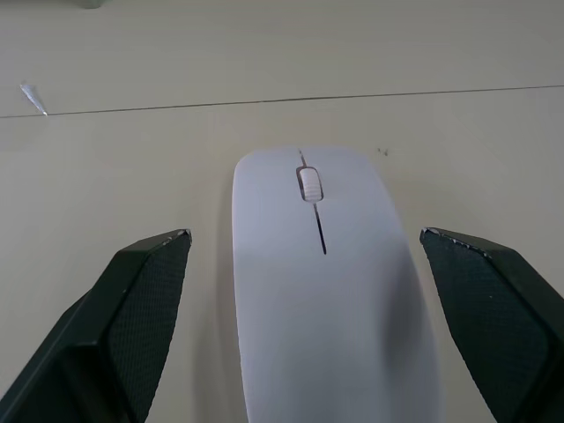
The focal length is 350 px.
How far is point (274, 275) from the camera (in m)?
0.102
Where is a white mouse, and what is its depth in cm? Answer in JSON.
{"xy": [337, 345], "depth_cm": 8.9}
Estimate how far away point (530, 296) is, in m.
0.062
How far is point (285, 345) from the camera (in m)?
0.091
